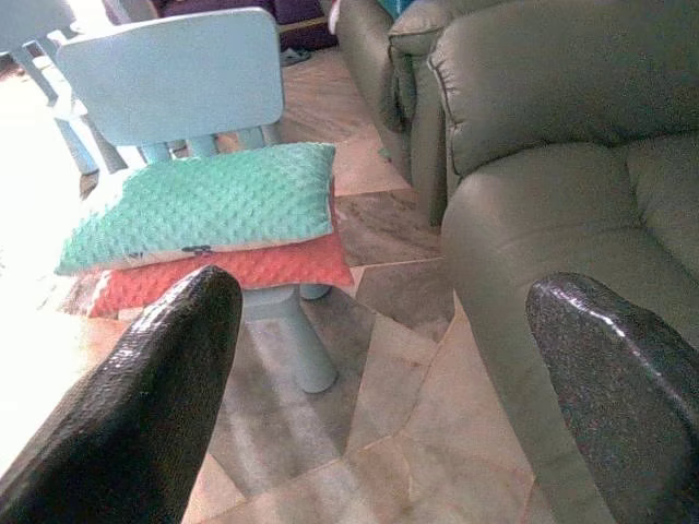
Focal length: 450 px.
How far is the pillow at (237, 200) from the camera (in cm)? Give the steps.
Physical span ~ 42.6 cm
Endpoints: (76, 225), (329, 186)
Apparent span = sqrt((329 - 76)**2 + (225 - 186)**2) = 256 px
Depth = focal length * physical span / apparent span = 450 * 42.6 / 256 = 74.9 cm
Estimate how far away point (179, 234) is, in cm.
70.6
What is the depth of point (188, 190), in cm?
73.7
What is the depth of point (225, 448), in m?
0.925
